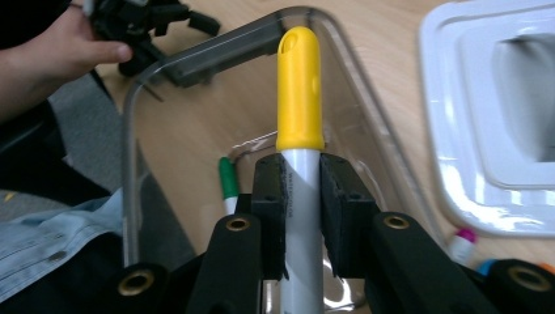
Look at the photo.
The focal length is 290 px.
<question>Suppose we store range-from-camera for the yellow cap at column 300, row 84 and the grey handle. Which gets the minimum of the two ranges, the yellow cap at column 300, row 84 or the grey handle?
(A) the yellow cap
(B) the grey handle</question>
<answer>(A) the yellow cap</answer>
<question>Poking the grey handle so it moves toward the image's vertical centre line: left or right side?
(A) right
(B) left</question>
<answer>(A) right</answer>
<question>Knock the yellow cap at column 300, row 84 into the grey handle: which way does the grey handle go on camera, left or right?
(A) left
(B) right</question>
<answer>(B) right</answer>
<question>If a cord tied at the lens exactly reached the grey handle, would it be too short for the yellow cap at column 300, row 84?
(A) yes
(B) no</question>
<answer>(B) no</answer>
